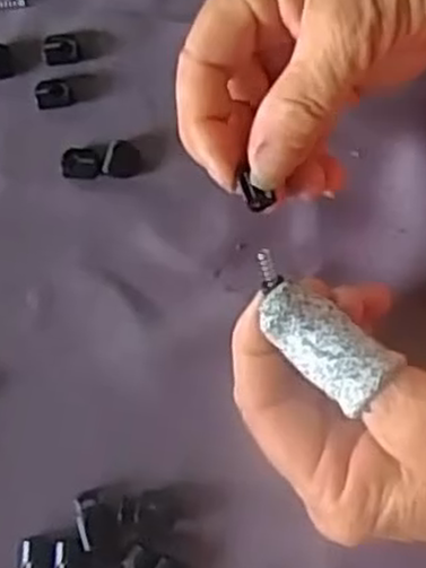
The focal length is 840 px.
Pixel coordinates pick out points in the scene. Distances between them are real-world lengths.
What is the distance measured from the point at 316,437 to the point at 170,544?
85 mm

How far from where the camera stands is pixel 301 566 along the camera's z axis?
328 mm

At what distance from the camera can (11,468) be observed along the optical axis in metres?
0.335

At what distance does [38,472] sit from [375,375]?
14.3 cm

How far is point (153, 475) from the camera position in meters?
0.330

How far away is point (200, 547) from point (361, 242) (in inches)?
5.11

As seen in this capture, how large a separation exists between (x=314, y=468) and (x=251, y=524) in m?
0.066

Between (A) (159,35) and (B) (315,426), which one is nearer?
(B) (315,426)

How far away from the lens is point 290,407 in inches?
11.00

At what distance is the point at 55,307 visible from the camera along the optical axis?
0.339 meters

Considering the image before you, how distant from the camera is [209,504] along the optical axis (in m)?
0.330

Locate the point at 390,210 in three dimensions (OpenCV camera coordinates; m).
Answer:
(0.070, -0.029, 0.335)

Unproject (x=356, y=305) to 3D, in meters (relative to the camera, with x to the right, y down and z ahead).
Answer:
(0.051, 0.007, 0.303)

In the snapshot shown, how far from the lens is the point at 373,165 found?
13.24 inches

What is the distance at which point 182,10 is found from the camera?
344mm

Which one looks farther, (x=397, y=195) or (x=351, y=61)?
(x=397, y=195)

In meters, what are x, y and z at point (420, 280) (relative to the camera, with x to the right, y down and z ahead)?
(0.081, -0.002, 0.334)

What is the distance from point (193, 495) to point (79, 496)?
43mm

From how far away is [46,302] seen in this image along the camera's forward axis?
0.339 m

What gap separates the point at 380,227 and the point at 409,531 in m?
0.117
